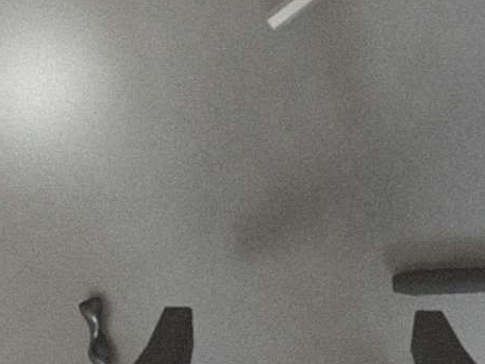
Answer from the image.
Assess if pixel <262, 55> is at a larger distance from the camera than pixel <219, 310>. (yes/no)
No
Give me the direct distance from pixel <333, 11> to the plug at <468, 280>. Answer in a sentence.
distance from pixel <333, 11> to the plug at <468, 280> is roughly 3.8 inches
Roughly how far is pixel <387, 249> from pixel <182, 117> in the actual scene? Answer in a sentence.
The distance separating pixel <387, 249> and pixel <182, 117> is roughly 3.2 inches.
What distance is the plug at <468, 280> from the camera at? Answer in a sentence.
The z-distance from the camera to the plug at <468, 280> is 8.5 inches.
